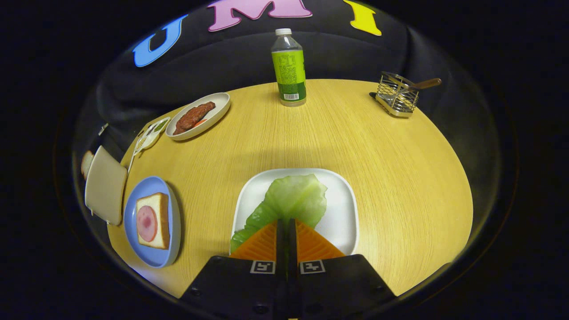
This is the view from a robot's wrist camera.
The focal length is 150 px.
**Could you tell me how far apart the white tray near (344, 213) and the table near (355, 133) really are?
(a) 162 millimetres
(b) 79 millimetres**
a

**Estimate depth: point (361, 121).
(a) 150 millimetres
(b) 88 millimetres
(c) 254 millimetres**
c

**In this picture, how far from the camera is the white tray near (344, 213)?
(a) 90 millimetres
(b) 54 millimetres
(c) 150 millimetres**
c

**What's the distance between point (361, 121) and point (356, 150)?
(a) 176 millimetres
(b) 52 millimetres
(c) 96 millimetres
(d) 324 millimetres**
c

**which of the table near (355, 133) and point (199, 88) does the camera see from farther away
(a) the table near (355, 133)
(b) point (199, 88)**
b

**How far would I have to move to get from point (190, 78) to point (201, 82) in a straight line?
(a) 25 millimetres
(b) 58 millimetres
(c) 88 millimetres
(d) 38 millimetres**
b

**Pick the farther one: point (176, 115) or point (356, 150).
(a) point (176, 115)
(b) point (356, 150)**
a

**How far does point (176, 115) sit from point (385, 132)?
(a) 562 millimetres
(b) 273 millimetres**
a

